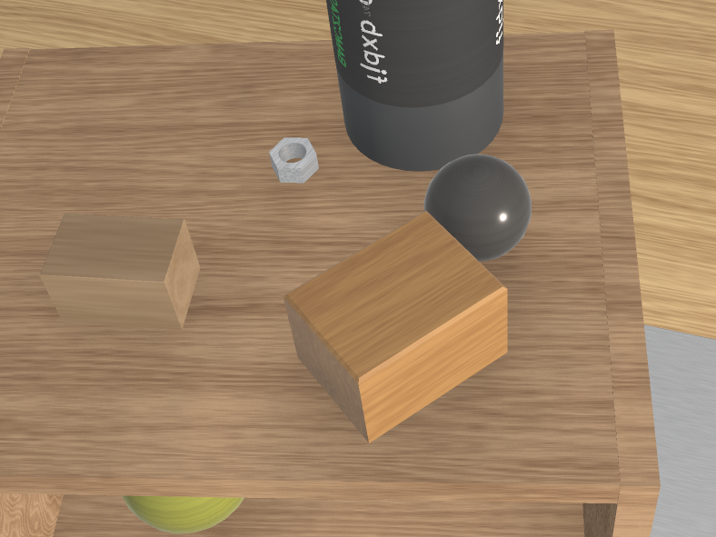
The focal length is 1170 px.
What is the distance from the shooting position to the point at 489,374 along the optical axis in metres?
0.46

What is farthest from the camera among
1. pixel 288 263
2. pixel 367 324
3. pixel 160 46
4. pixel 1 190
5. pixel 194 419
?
pixel 160 46

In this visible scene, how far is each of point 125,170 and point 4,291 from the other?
83 millimetres

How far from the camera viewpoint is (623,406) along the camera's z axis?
449 mm

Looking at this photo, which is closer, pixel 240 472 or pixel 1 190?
pixel 240 472

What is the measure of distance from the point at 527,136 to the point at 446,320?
0.485 feet

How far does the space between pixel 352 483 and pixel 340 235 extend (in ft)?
0.40

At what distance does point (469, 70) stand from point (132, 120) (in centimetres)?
17.8

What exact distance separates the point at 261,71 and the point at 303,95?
0.098ft

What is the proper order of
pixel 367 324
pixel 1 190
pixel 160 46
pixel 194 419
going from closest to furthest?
pixel 367 324 → pixel 194 419 → pixel 1 190 → pixel 160 46

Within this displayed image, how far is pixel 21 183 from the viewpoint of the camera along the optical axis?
1.831 feet

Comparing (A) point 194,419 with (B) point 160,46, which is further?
(B) point 160,46

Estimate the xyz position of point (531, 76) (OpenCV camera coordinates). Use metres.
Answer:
(0.084, -0.093, 0.569)

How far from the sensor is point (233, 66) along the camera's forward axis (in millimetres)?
596

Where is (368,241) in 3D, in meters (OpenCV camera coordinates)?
(0.005, -0.012, 0.514)

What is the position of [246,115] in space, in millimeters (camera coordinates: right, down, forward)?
(-54, -74, 572)

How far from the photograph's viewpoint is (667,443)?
42.44 inches

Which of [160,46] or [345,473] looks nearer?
[345,473]

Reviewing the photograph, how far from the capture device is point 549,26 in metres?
2.38

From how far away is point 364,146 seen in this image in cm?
54.2

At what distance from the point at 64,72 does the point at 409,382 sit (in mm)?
280

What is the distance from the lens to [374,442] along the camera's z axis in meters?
0.45

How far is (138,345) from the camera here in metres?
0.49
